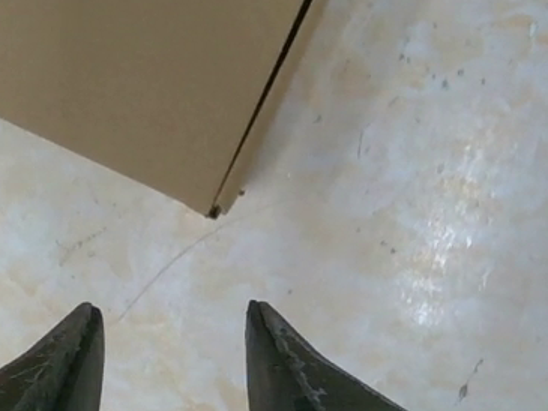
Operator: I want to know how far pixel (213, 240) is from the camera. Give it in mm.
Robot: roughly 309 mm
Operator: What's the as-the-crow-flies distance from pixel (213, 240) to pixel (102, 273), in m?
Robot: roughly 0.059 m
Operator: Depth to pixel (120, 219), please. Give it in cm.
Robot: roughly 31.0 cm
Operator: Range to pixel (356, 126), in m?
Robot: roughly 0.295 m
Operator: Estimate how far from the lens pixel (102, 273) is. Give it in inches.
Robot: roughly 12.4 in
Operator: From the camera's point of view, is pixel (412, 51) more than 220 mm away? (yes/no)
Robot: yes
